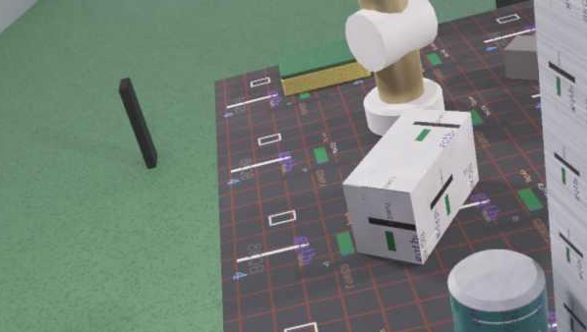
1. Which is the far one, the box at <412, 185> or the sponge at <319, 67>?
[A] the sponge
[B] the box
A
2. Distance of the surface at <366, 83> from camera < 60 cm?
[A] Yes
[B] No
B
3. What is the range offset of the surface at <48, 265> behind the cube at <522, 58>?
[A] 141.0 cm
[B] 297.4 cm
A
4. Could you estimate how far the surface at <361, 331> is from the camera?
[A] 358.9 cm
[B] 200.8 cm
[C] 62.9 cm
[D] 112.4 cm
C
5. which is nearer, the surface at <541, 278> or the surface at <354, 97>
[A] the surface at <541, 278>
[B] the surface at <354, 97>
A
